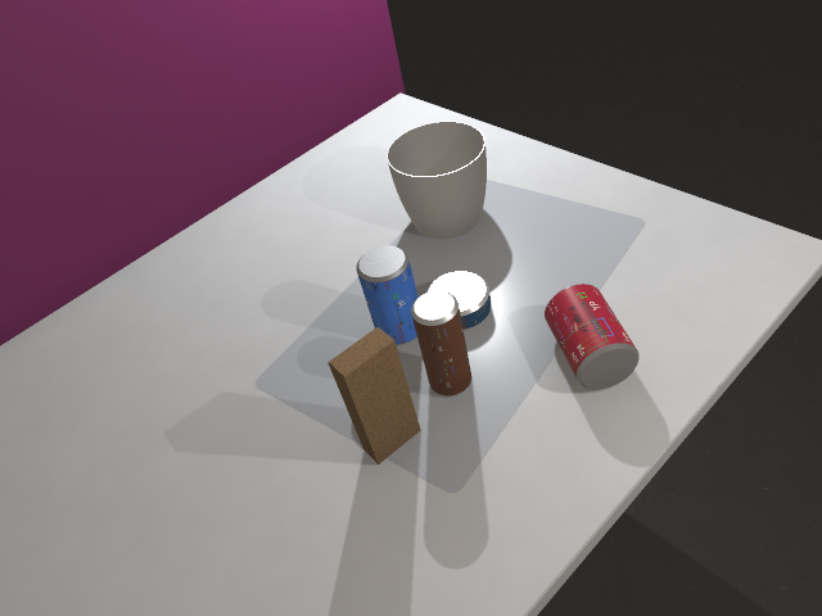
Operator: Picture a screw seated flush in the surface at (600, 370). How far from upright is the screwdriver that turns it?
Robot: 90 degrees
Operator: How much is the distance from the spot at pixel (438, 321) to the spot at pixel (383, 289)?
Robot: 11.7 centimetres
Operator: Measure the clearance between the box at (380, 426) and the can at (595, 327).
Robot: 18.5 centimetres
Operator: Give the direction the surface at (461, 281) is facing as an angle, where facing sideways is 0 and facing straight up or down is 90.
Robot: 90 degrees
